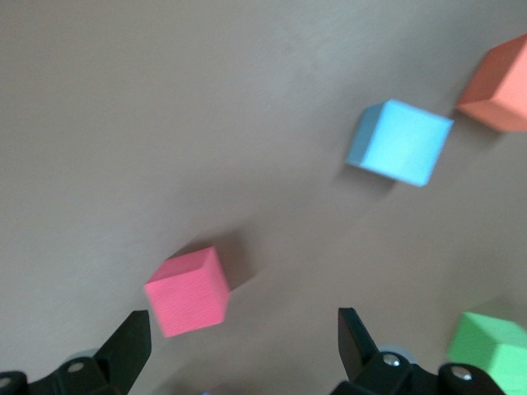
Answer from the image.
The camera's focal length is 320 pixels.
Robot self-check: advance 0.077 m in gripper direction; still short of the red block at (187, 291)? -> Yes.
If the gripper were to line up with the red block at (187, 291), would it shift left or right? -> Left.
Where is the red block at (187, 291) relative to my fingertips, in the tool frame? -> Left 0.062 m / down 0.045 m / forward 0.136 m.
